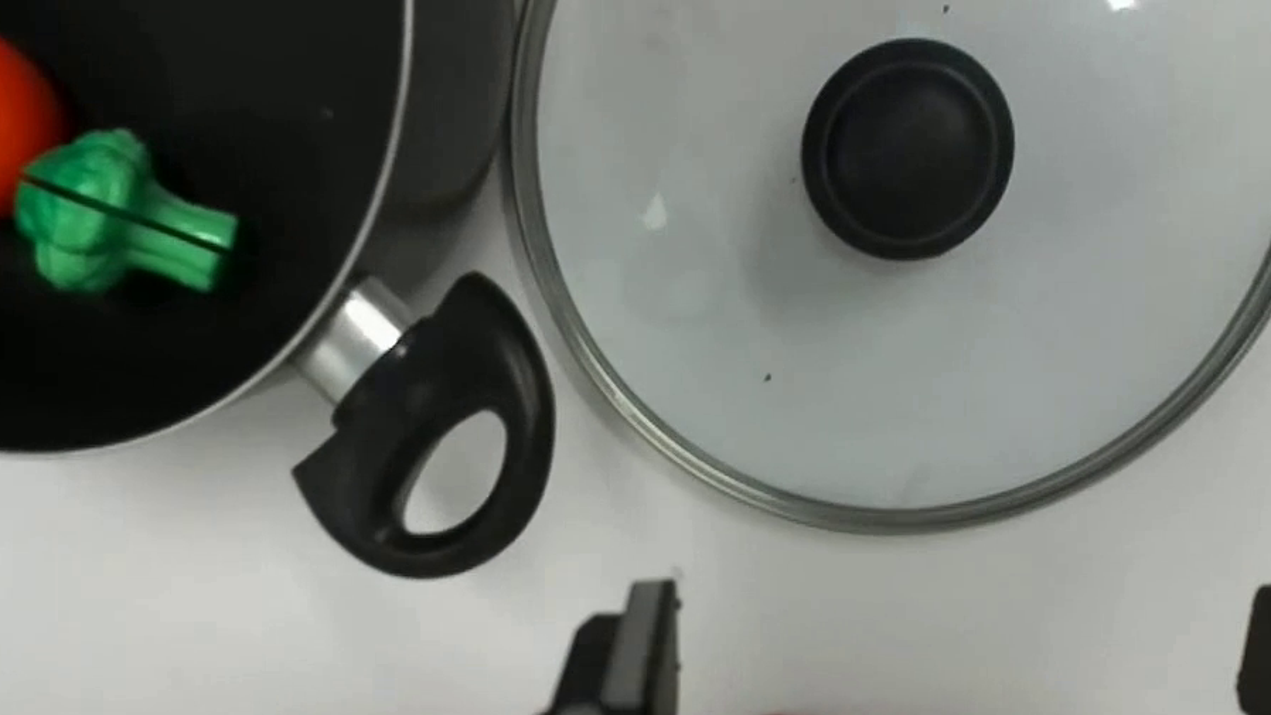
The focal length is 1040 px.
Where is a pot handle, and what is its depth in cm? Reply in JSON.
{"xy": [460, 367], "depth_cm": 25.5}
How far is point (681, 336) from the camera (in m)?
0.352
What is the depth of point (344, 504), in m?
0.266
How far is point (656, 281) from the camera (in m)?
0.347
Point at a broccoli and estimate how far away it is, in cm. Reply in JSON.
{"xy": [109, 225], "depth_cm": 31.4}
